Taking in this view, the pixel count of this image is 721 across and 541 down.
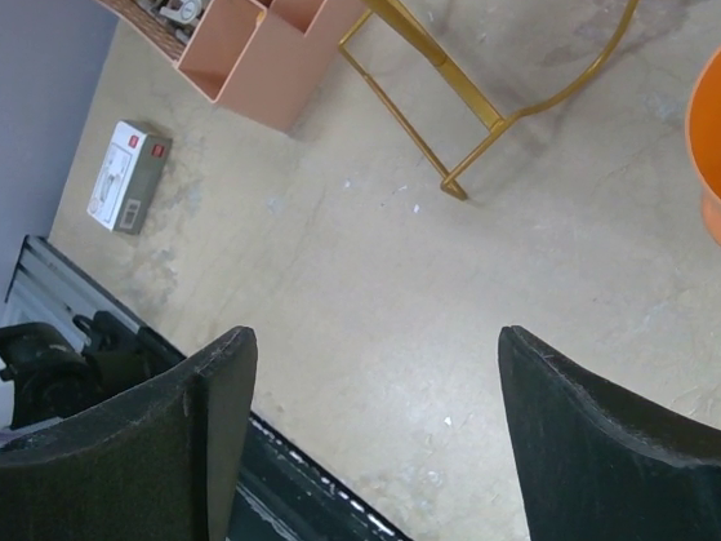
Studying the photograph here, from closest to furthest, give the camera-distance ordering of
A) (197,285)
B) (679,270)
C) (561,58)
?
(679,270)
(561,58)
(197,285)

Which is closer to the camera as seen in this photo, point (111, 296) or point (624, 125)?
point (624, 125)

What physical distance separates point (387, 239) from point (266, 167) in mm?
154

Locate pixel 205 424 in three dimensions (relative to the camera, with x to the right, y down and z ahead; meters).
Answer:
(-0.029, 0.029, 0.106)

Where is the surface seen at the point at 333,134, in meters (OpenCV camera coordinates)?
(-0.023, -0.118, 0.494)

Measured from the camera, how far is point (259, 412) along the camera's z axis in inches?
20.33

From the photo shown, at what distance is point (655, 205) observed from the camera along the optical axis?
0.350 m

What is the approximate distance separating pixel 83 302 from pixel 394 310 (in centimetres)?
42.0

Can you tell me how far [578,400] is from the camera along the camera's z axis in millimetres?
91

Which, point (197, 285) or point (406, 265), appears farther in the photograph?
point (197, 285)

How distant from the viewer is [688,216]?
13.36 inches

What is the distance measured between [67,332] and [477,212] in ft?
1.730

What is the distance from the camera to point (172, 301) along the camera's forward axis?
59.3 cm

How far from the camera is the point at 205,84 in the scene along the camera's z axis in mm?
477

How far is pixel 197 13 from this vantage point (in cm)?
55.8

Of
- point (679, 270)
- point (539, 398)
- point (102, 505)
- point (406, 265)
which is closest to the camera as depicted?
point (102, 505)

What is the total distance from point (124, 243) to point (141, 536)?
2.021 ft

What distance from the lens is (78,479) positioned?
0.063m

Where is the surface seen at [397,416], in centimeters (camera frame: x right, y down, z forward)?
(3.0, 11.5, 43.9)

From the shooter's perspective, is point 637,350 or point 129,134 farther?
point 129,134

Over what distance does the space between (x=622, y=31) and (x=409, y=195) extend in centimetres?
18.5

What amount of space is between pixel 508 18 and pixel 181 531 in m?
0.419

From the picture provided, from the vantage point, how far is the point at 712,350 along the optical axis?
12.85 inches
